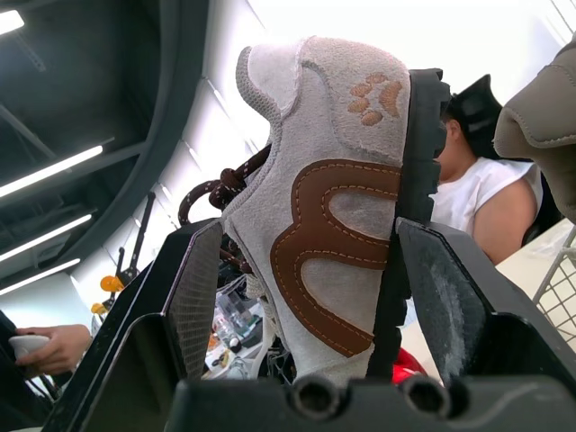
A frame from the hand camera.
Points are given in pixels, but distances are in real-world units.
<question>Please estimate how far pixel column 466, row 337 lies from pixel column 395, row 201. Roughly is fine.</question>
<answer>5 centimeters</answer>
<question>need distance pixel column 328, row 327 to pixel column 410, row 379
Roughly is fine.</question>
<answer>6 centimeters</answer>
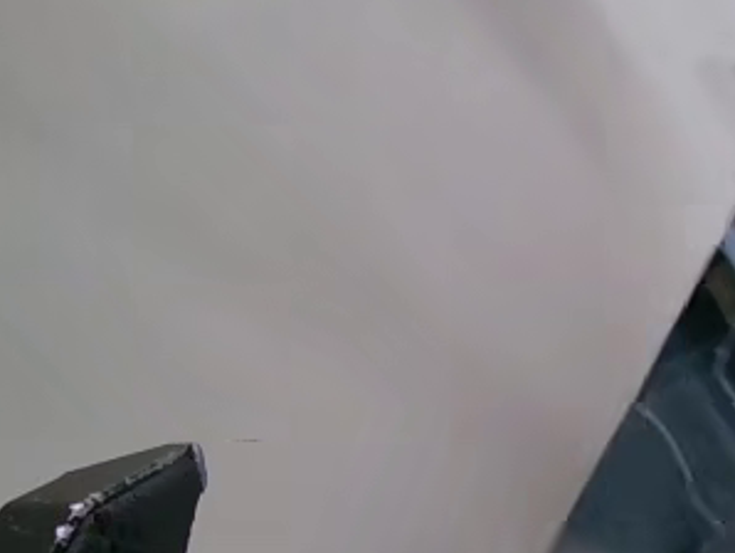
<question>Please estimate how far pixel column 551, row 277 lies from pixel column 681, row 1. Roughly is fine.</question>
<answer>25 centimeters</answer>
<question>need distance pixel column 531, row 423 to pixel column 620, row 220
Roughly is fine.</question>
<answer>12 centimeters</answer>
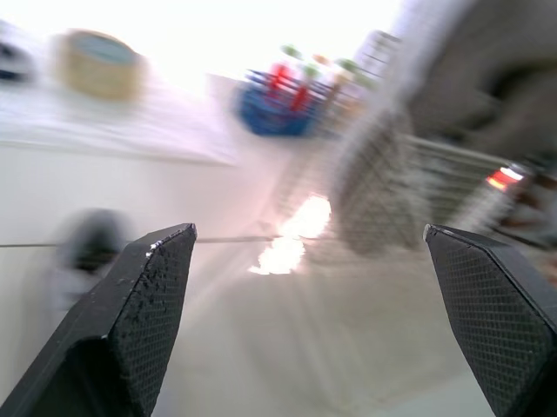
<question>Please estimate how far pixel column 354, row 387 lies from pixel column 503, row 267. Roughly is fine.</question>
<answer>27 centimeters</answer>
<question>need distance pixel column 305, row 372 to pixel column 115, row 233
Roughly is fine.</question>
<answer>19 centimeters</answer>
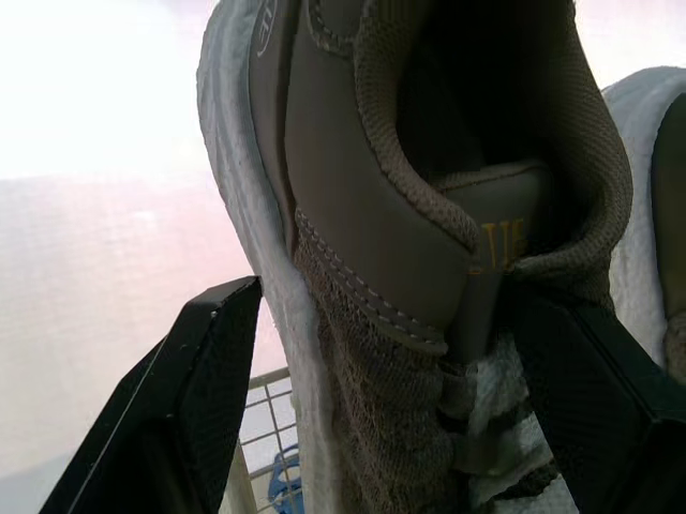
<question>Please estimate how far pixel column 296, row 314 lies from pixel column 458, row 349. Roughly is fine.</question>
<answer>4 centimeters</answer>
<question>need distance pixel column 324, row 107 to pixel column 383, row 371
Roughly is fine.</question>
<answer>5 centimeters</answer>
